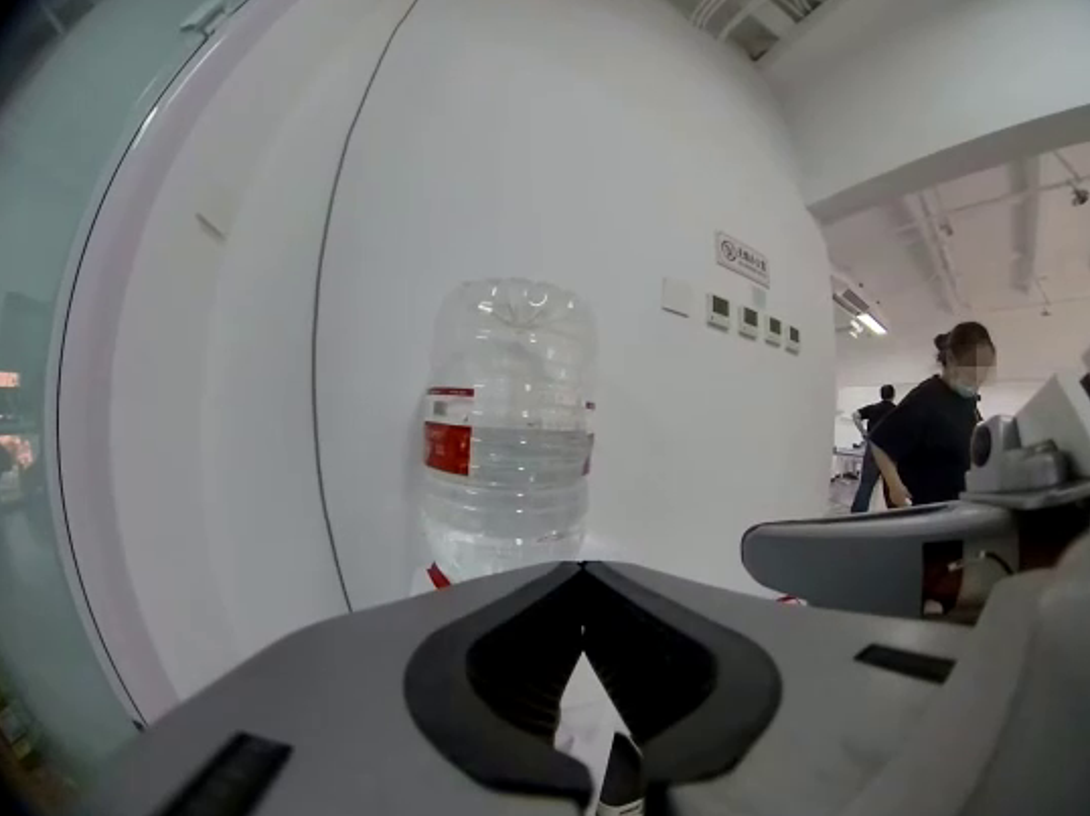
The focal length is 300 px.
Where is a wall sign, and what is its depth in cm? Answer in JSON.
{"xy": [746, 256], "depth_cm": 89.7}
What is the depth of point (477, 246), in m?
0.558
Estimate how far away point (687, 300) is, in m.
0.784
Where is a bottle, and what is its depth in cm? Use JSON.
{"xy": [509, 424], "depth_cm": 35.4}
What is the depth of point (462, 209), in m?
0.542
